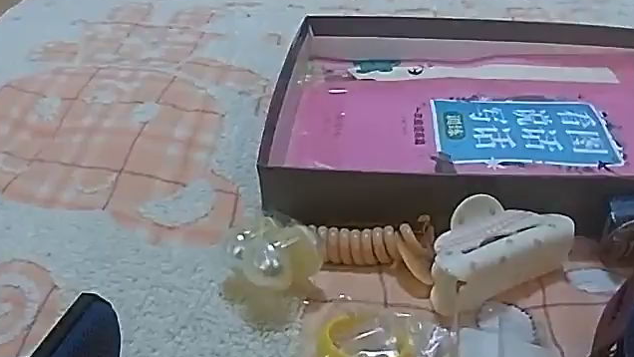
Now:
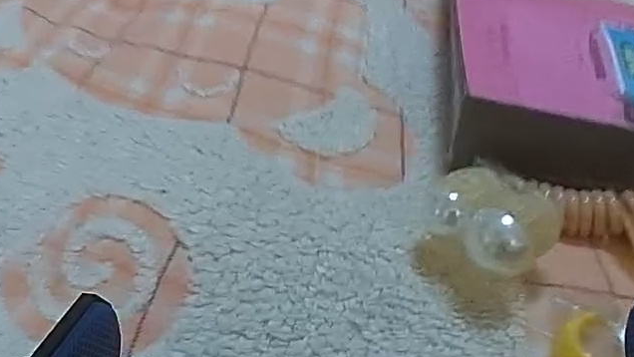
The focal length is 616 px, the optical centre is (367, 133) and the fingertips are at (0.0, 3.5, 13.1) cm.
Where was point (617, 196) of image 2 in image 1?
[394, 229]
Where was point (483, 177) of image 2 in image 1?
[267, 222]
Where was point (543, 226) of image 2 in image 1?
[301, 250]
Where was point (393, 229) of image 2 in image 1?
[211, 270]
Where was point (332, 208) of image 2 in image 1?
[168, 259]
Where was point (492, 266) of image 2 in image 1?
[263, 283]
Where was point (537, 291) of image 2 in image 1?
[319, 305]
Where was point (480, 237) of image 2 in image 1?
[253, 263]
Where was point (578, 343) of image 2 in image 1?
[330, 338]
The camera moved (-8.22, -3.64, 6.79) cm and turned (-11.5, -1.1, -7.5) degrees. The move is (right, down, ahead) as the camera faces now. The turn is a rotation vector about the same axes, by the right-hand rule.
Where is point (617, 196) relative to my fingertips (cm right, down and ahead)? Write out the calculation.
Same point in image 1: (394, 229)
Lens distortion: too large to triangulate
Depth ≈ 23.5 cm
Right of the camera ≈ 10.2 cm
Down from the camera ≈ 2.6 cm
Offset = (right, down, depth) − fingertips = (10.2, 2.6, 23.5) − (0.0, 3.5, 13.1) = (10.2, -0.9, 10.4) cm
Is that point where the fingertips would close? no
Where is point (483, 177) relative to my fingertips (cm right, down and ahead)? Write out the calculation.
Same point in image 1: (267, 222)
Lens distortion: small
Corrected for the turn = (267, 222) rotated by (11.5, 1.1, 7.5) degrees = (277, 85)
Parallax in x = 277 − 483 = -206 px
Pixels from centre = 277 − 367 = -90 px
Depth = (focal length × move right − pixels from centre × move ahead) / parallax = (616 × (-8.22) − (-90) × 6.79) / (-206) = (-5063.52 − (-611.1)) / (-206) = -4452.42 / (-206) = 21.6 cm
Right of the camera = (x − centre x) × depth / focal length = (483 − 367) × 21.6 / 616 = 4.1 cm
Down from the camera = (y − centre y) × depth / focal length = (177 − 133) × 21.6 / 616 = 1.5 cm
Offset = (right, down, depth) − fingertips = (4.1, 1.5, 21.6) − (0.0, 3.5, 13.1) = (4.1, -2.0, 8.5) cm
Is that point where the fingertips would close? no
